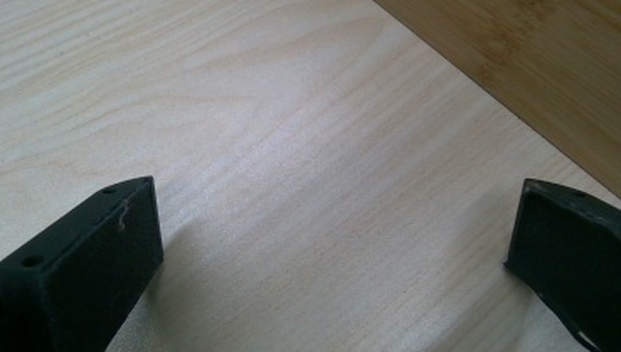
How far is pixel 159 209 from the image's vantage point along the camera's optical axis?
10.2 centimetres

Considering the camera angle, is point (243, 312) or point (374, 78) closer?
point (243, 312)

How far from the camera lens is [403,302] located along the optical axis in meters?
0.09

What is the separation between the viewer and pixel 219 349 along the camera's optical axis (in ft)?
0.28

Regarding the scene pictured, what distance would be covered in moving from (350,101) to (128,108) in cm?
7.2

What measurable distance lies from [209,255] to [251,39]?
78mm

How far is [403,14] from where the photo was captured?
0.427 feet

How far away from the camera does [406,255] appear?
0.10 m

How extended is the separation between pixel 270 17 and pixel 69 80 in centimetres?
7.3

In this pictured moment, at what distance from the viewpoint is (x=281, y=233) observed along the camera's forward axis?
0.325 ft

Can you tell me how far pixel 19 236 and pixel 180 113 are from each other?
0.06 metres

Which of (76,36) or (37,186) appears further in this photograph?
(76,36)

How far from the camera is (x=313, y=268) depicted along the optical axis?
0.10 meters

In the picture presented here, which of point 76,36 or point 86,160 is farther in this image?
point 76,36

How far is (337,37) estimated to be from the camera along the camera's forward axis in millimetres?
131

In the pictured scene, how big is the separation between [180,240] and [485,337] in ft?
0.27

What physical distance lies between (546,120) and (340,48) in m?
0.07

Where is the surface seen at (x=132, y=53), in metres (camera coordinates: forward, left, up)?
(0.127, 0.063, 0.043)

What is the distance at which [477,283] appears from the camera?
94mm

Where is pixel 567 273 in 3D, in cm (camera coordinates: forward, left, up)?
(7.1, -5.0, -1.9)

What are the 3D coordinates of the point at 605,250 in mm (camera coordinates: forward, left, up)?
(63, -50, -13)
